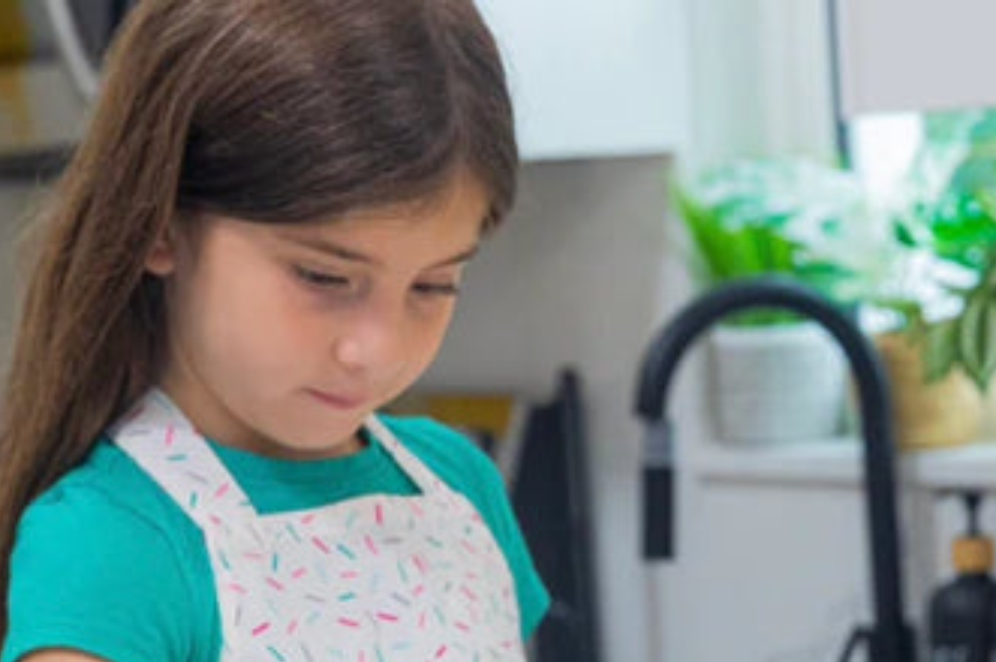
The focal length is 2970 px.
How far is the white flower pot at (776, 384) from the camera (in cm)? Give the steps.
Opposite edges: (707, 384), (849, 384)
Actual size ~ 13.4 cm
Size in pixels = 849 - 707 = 142 px
Distance from the camera = focal length * actual size / size in pixels = 2970 * 13.4 / 142 = 280.3 cm
